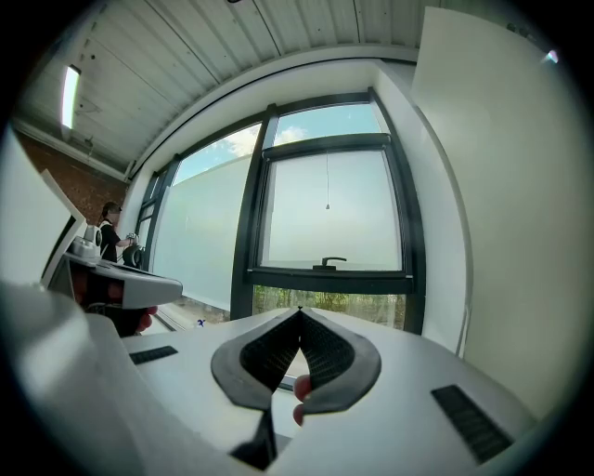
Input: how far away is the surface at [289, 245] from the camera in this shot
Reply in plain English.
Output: Judging by eye, the surface at [289, 245] is 79.6 cm from the camera.
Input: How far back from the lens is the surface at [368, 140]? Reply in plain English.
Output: Along the camera's viewing axis, the surface at [368, 140] is 69.8 cm out.
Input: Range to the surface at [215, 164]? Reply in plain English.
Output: From where the picture was taken, the surface at [215, 164] is about 119.9 cm away.
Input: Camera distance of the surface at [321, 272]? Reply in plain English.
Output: The estimated depth of the surface at [321, 272] from the camera is 65.4 cm.
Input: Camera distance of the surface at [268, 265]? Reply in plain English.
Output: The depth of the surface at [268, 265] is 81.2 cm.
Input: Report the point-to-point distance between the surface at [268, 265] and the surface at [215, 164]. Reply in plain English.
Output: The surface at [268, 265] and the surface at [215, 164] are 119.2 cm apart.
